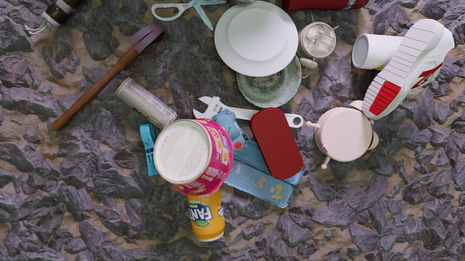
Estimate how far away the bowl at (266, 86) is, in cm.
78.3
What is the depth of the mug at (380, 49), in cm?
79.2
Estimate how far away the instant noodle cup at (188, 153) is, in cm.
71.9
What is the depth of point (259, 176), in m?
0.817
